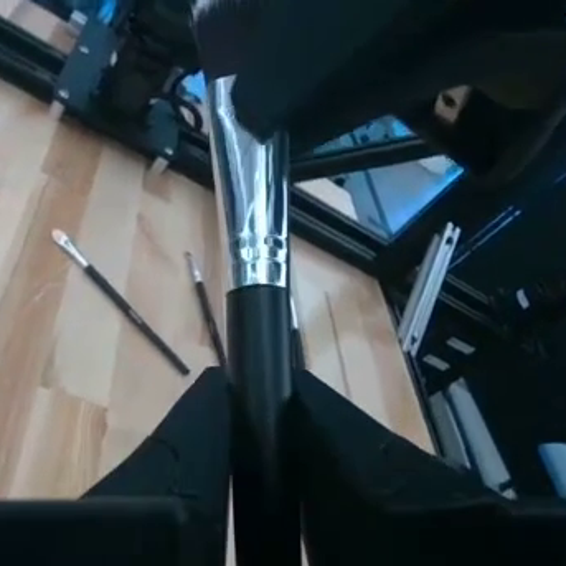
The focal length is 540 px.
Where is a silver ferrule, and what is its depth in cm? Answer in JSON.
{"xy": [249, 162], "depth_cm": 9.9}
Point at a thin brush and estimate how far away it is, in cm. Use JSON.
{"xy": [60, 236], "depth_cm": 39.5}
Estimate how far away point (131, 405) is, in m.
0.337
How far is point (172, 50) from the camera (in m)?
0.455
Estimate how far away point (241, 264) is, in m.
0.097
